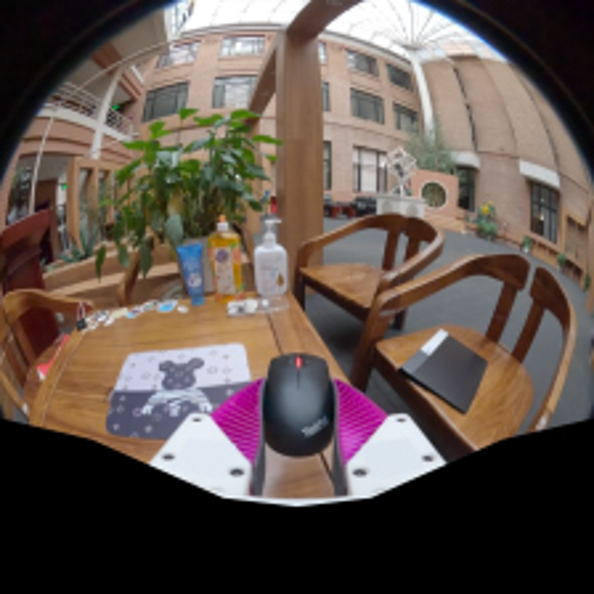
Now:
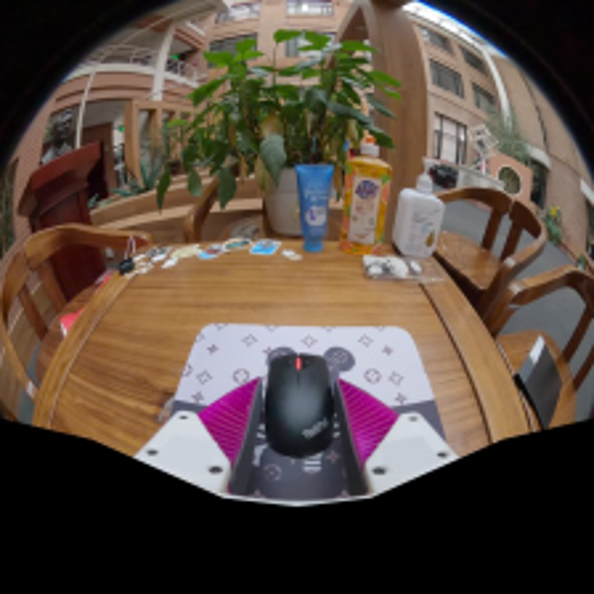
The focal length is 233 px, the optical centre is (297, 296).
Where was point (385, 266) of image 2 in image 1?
[240, 307]
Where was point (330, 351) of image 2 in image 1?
[191, 360]
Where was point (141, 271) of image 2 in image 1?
[91, 328]
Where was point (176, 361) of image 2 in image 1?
[114, 374]
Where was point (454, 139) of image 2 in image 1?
[374, 168]
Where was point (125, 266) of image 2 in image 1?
[81, 324]
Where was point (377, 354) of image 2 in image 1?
[219, 358]
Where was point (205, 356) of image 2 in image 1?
[129, 369]
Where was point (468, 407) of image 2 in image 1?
hidden
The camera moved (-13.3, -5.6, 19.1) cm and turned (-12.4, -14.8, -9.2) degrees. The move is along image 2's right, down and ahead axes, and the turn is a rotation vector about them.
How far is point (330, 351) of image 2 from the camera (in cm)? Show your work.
Same point in image 1: (191, 360)
Lens distortion: too large to triangulate
Depth: about 24.5 cm
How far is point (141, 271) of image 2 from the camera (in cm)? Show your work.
Same point in image 1: (91, 328)
Lens distortion: too large to triangulate
Depth: about 38.7 cm
